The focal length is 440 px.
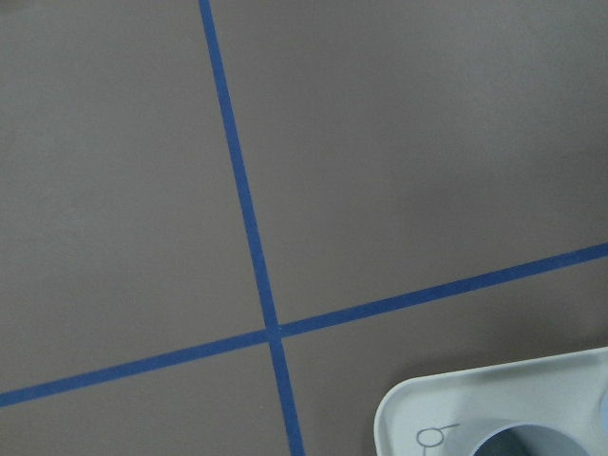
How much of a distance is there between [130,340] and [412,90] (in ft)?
1.009

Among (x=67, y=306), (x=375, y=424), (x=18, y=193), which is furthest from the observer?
(x=18, y=193)

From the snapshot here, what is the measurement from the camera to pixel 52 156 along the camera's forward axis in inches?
15.14

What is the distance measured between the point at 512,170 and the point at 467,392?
0.176 meters

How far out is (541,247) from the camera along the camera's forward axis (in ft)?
1.109

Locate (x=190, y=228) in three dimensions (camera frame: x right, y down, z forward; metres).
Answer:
(-0.093, -0.002, 0.359)

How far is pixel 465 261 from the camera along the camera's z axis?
13.34 inches

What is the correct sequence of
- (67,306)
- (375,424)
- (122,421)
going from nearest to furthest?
1. (375,424)
2. (122,421)
3. (67,306)

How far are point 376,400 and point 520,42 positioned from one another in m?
0.324

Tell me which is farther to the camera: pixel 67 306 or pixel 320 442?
pixel 67 306

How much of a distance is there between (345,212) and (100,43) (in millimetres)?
282

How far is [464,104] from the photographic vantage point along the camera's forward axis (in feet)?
1.223

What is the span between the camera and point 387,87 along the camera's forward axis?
1.250 ft

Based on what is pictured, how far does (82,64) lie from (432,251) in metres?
0.355

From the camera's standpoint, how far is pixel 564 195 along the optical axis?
1.139 ft

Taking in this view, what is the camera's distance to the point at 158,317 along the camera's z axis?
0.342 meters

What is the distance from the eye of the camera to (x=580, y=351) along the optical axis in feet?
1.007

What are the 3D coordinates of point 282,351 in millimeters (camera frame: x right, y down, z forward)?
(-16, 90, 331)

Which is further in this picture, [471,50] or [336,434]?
[471,50]

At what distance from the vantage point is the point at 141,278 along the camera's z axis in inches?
13.83

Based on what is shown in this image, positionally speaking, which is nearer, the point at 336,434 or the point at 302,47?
the point at 336,434

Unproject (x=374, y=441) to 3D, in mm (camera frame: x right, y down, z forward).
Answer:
(49, 148, 311)

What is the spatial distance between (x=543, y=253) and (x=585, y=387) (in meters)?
0.098
